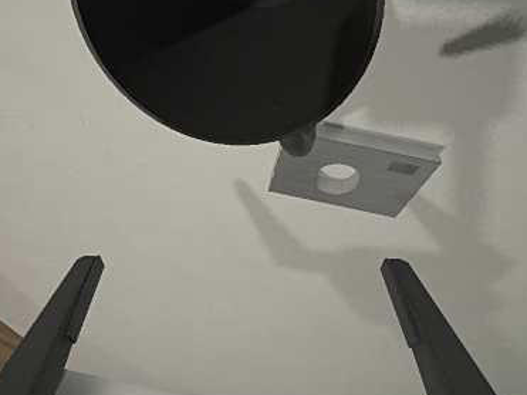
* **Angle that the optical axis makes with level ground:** 38 deg
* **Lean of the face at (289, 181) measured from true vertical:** 90 deg
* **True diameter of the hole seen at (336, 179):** 3.2 cm
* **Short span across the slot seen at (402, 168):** 0.9 cm
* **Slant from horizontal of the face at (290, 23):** 84 deg
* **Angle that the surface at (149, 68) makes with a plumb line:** 1 deg
